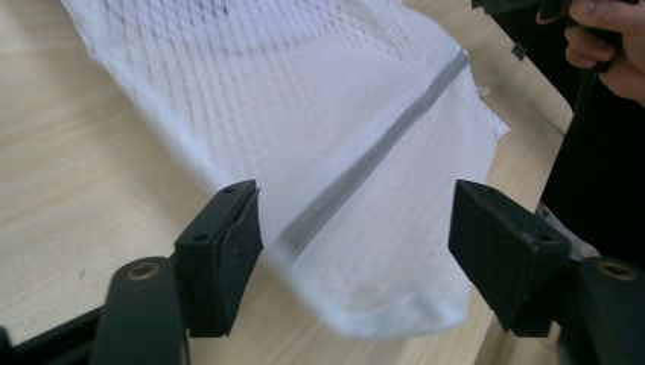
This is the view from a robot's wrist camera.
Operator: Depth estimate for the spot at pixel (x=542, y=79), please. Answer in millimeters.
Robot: Its depth is about 462 mm.
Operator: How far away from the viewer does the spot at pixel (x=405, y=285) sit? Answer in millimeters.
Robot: Estimated at 186 mm.
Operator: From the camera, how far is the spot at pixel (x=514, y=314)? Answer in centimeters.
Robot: 7.2 cm from the camera.
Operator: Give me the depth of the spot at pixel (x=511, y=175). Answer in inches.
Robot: That's 11.9 in.
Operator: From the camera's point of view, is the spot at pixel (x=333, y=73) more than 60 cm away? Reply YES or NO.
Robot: NO.
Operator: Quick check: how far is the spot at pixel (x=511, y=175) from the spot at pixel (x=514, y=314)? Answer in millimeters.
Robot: The distance is about 269 mm.
